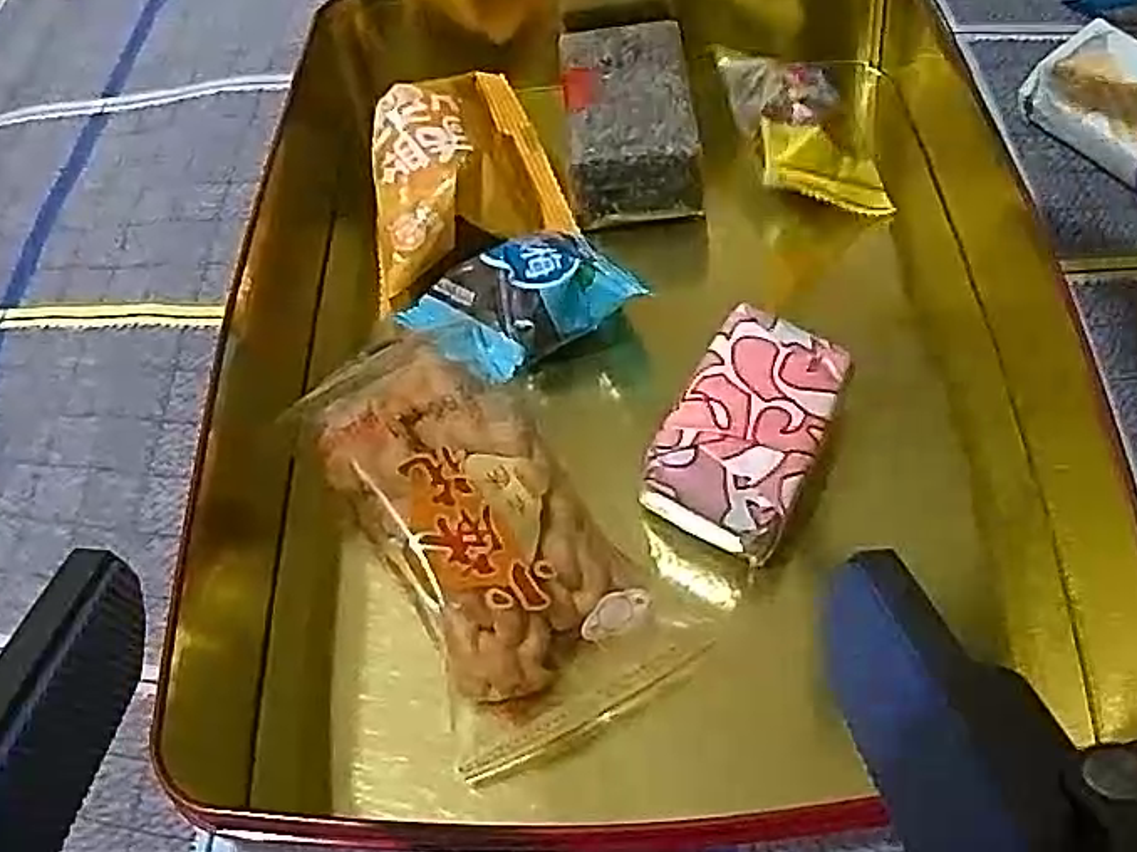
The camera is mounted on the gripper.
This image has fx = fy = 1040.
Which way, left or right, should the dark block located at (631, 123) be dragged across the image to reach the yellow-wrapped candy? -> right
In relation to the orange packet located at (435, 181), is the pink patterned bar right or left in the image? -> right
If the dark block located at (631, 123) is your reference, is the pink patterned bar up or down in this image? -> down
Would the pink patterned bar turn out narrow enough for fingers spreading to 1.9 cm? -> nope
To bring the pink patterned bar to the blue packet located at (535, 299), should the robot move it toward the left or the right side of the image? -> left
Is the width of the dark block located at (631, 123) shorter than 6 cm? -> yep
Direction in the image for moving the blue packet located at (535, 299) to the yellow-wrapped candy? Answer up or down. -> up
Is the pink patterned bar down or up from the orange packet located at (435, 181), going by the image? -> down
